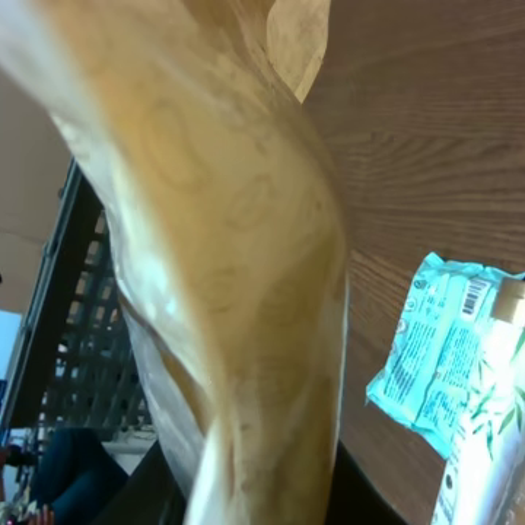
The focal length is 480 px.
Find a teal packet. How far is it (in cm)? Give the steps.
Position in the image: (417, 388)
Edge pixels: (405, 425), (475, 263)
Apparent size = √((475 - 405)² + (425 - 263)²) = 176 px
Actual size ≈ 12.7 cm
Depth = focal length × actual size / apparent size = 480 × 12.7 / 176 = 34.6 cm
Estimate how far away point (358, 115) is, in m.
0.556
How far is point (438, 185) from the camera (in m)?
0.412
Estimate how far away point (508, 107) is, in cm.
36.7
